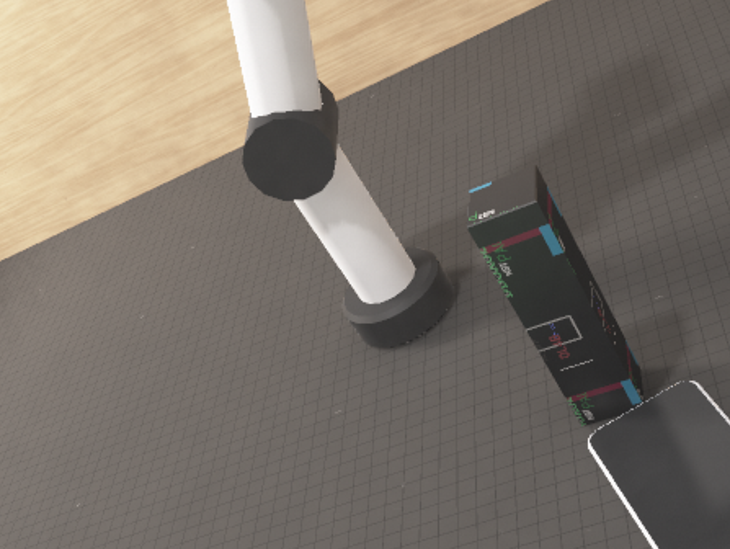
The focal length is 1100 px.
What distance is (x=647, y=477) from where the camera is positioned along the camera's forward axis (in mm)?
631

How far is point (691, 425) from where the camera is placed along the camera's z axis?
0.644 metres

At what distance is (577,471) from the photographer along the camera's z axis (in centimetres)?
67.3

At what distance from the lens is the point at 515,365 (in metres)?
0.778

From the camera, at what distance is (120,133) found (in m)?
1.332

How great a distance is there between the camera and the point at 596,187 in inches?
35.17

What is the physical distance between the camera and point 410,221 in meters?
1.001

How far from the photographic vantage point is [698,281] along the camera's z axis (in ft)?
2.455
